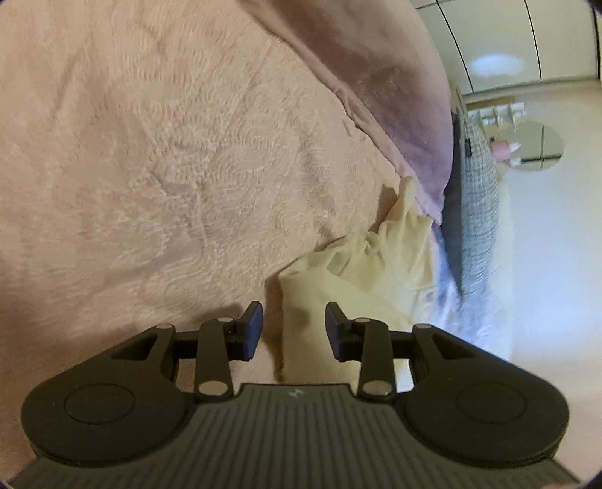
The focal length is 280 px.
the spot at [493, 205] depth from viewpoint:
0.50 meters
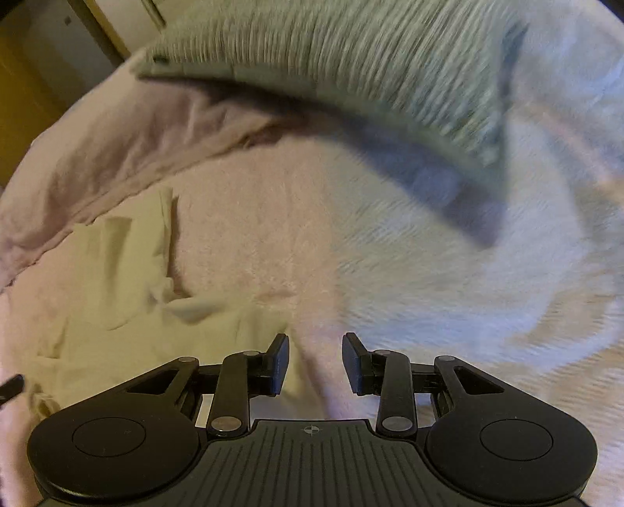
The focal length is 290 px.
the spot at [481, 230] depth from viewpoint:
0.18 meters
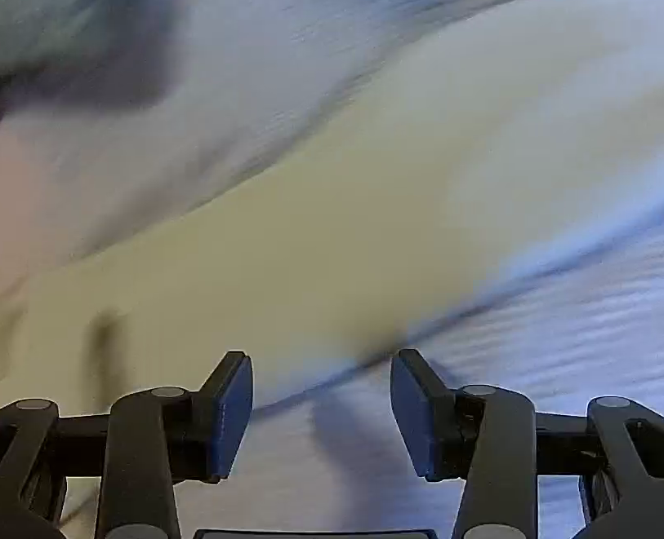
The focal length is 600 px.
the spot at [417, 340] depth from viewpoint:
0.18 meters
